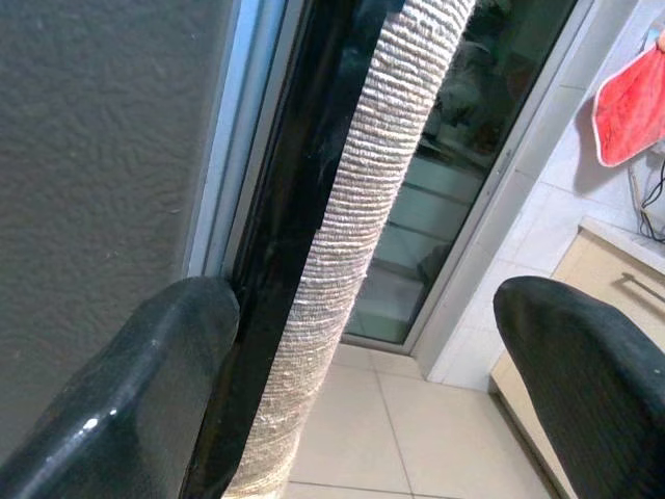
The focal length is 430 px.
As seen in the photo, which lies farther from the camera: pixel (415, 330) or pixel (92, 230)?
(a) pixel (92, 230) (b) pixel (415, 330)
b
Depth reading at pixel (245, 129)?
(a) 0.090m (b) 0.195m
a
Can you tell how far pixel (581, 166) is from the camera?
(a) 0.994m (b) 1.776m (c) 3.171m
a
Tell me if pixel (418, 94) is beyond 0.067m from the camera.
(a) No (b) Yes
b
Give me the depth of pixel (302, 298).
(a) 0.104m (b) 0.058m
a
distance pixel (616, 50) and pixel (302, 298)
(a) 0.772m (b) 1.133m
b
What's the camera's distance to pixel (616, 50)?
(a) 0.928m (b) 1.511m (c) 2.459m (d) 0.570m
a
